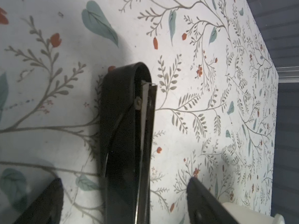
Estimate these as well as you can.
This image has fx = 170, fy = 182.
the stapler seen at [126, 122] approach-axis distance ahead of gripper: 0.022 metres
